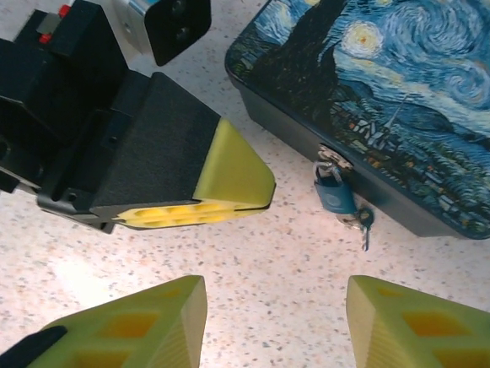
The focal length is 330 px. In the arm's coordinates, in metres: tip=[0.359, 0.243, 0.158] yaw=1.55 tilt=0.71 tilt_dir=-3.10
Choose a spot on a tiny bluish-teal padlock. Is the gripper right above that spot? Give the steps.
Tiny bluish-teal padlock: at (335, 192)
Spot straight below the gripper: (286, 268)
Offset right in the picture ≈ 0.034 m
Offset up in the picture ≈ 0.050 m
Picture right, in the arm's axes = (cos(yaw), sin(yaw)) = (cos(1.55), sin(1.55)) = (0.021, 1.000)
Picture up, in the arm's axes = (-sin(yaw), cos(yaw)) = (-1.000, 0.021)
Move = offset right * picture right + offset up * picture up = 0.034 * (0.021, 1.000) + 0.050 * (-1.000, 0.021) = (-0.049, 0.035) m
Goal = tip + move = (0.359, 0.243) + (-0.049, 0.035) = (0.310, 0.278) m
Length of the move = sqrt((-0.049)^2 + 0.035^2) = 0.060 m
Lined up (within 0.02 m)? 0.060 >= 0.02, so no
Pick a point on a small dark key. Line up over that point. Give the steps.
Small dark key: at (365, 223)
Spot straight below the gripper: (286, 268)
Offset right in the picture ≈ 0.057 m
Offset up in the picture ≈ 0.031 m
Picture right, in the arm's axes = (cos(yaw), sin(yaw)) = (cos(1.55), sin(1.55)) = (0.021, 1.000)
Picture up, in the arm's axes = (-sin(yaw), cos(yaw)) = (-1.000, 0.021)
Move = offset right * picture right + offset up * picture up = 0.057 * (0.021, 1.000) + 0.031 * (-1.000, 0.021) = (-0.030, 0.058) m
Goal = tip + move = (0.359, 0.243) + (-0.030, 0.058) = (0.329, 0.301) m
Length of the move = sqrt((-0.030)^2 + 0.058^2) = 0.065 m
Lined up to begin with (within 0.02 m)? 0.065 >= 0.02, so no
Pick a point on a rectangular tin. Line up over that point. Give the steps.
Rectangular tin: at (405, 63)
Spot straight below the gripper: (286, 268)
Offset right in the picture ≈ 0.069 m
Offset up in the picture ≈ 0.111 m
Picture right, in the arm's axes = (cos(yaw), sin(yaw)) = (cos(1.55), sin(1.55)) = (0.021, 1.000)
Picture up, in the arm's axes = (-sin(yaw), cos(yaw)) = (-1.000, 0.021)
Move = offset right * picture right + offset up * picture up = 0.069 * (0.021, 1.000) + 0.111 * (-1.000, 0.021) = (-0.110, 0.071) m
Goal = tip + move = (0.359, 0.243) + (-0.110, 0.071) = (0.249, 0.314) m
Length of the move = sqrt((-0.110)^2 + 0.071^2) = 0.131 m
Lined up to begin with (within 0.02 m)? 0.131 >= 0.02, so no
